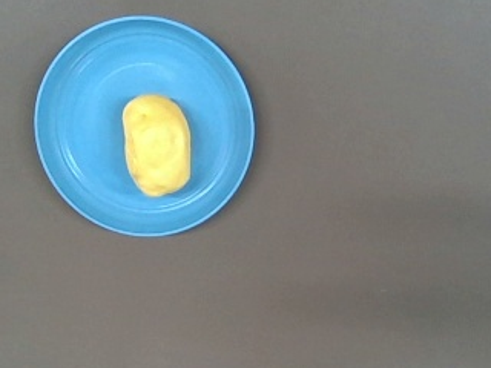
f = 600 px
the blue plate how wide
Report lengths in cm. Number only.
19.9
